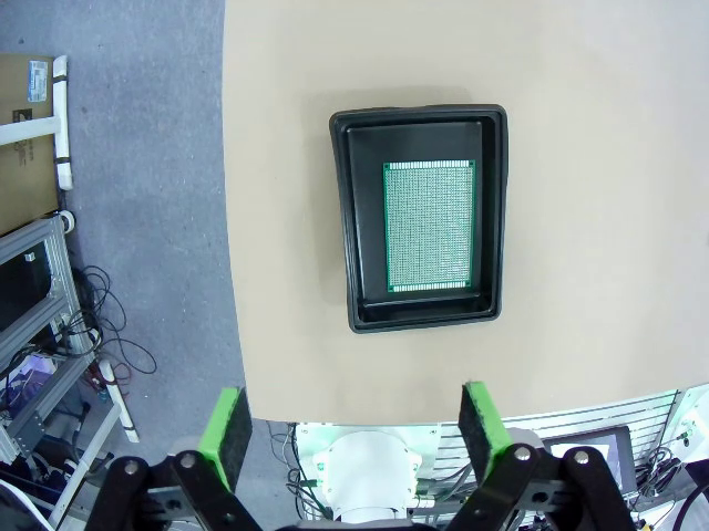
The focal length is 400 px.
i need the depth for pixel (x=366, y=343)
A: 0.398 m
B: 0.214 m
A

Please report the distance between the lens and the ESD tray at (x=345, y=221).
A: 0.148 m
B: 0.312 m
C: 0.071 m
B

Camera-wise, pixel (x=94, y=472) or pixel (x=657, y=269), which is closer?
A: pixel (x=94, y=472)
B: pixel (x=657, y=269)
B

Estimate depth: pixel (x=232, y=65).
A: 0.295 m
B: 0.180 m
A

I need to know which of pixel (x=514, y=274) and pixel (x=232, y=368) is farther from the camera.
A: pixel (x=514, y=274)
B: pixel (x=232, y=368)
B

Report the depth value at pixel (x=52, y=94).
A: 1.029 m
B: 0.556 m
A

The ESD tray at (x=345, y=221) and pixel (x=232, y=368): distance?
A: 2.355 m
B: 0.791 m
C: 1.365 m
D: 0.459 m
C

